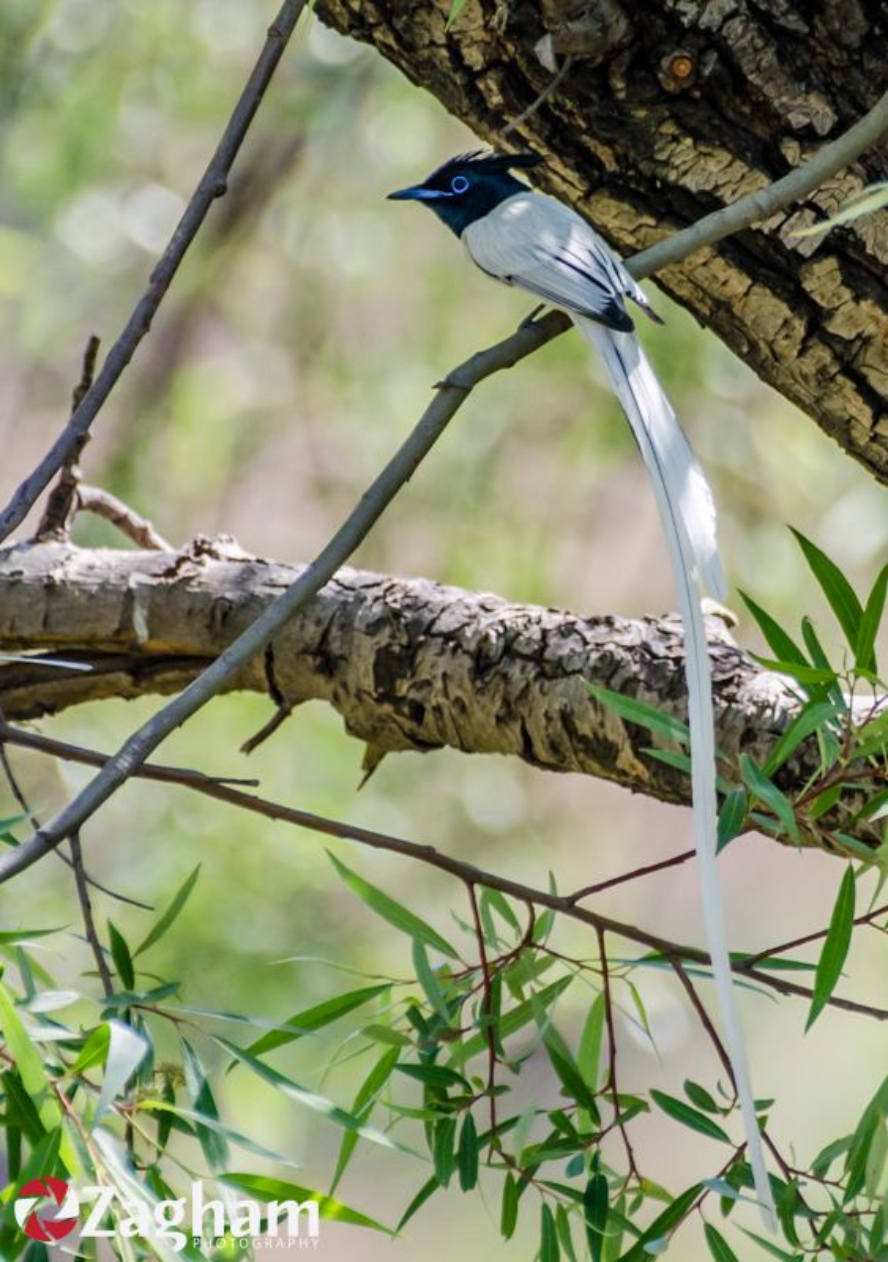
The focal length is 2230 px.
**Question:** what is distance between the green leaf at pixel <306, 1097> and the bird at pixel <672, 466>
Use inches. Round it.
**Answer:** 11 in

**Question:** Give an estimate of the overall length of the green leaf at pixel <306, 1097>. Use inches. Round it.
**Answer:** 3 in

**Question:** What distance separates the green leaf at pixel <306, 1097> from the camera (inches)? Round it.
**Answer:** 30 in

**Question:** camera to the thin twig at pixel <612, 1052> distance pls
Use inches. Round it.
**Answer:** 32 in

